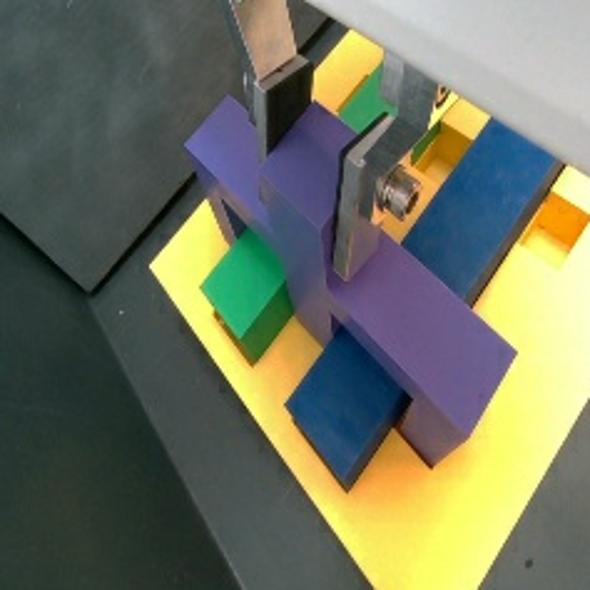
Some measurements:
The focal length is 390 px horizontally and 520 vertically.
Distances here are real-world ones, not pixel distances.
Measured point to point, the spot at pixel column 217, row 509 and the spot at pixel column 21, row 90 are 28.4 centimeters apart.
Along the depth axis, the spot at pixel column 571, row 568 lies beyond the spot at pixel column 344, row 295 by 3.6 centimeters.
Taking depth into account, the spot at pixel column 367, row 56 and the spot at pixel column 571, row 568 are 26.8 centimeters apart.
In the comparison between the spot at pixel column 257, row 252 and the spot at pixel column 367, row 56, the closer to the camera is the spot at pixel column 257, row 252.
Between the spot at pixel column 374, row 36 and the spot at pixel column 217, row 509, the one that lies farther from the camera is the spot at pixel column 217, row 509.
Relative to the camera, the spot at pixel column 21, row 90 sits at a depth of 30.3 centimeters.
